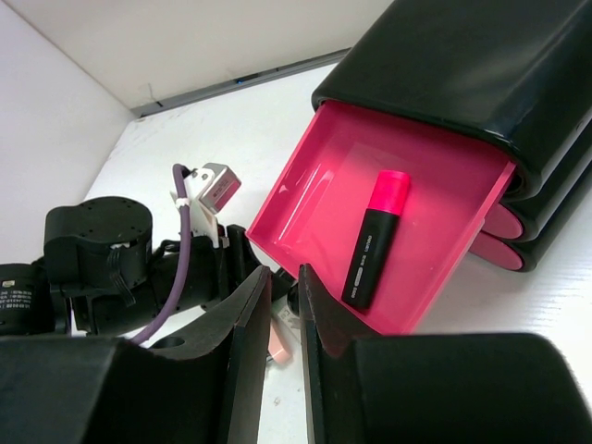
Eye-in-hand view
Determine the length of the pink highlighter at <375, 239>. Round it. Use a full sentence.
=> The true length of the pink highlighter at <375, 239>, not its pixel size, is 11 cm.
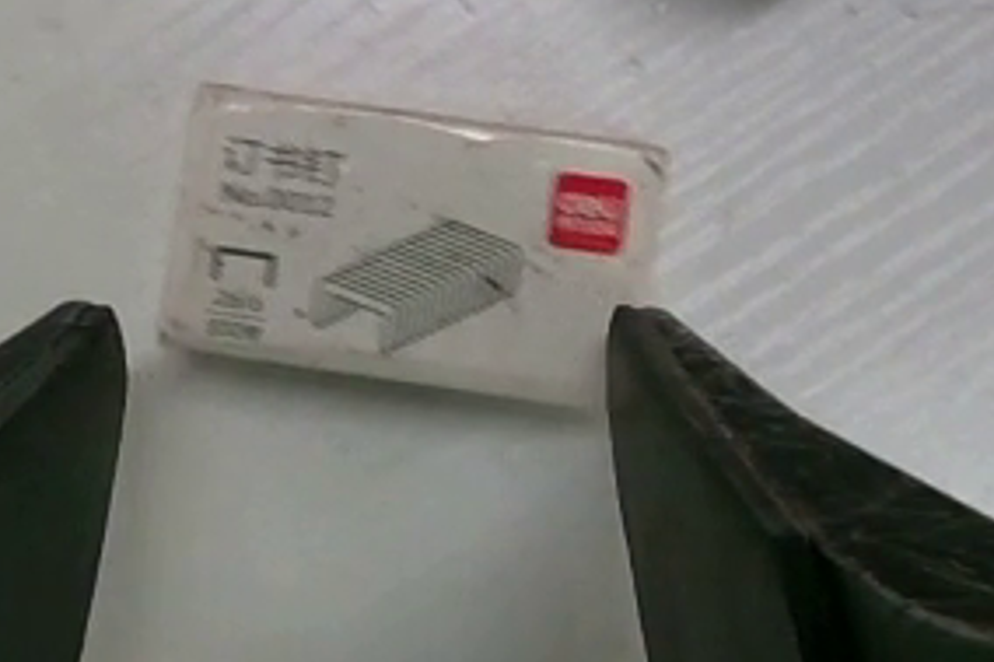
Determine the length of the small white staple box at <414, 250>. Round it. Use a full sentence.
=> The true length of the small white staple box at <414, 250>, not its pixel size, is 6 cm.
